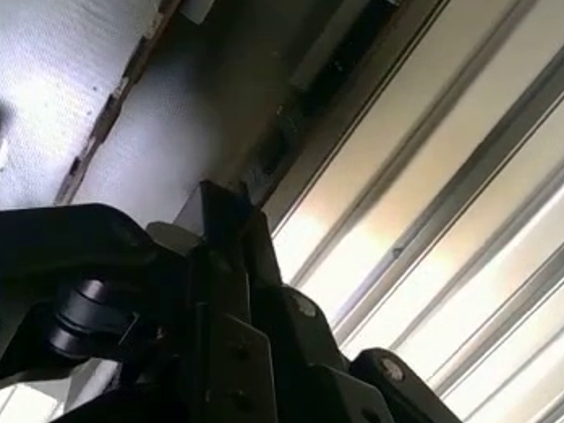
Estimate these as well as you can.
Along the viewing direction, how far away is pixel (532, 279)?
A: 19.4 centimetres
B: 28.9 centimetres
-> A
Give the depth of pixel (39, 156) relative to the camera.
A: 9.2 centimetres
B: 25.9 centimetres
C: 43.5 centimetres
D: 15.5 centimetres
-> D
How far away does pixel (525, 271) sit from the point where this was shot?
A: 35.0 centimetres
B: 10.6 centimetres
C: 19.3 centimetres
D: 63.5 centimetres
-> C
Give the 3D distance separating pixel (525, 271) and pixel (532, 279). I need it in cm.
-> 0.4 centimetres
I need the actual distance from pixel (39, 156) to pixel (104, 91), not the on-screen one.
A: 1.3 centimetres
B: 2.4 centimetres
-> B
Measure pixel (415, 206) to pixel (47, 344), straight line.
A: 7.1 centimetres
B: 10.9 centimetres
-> B
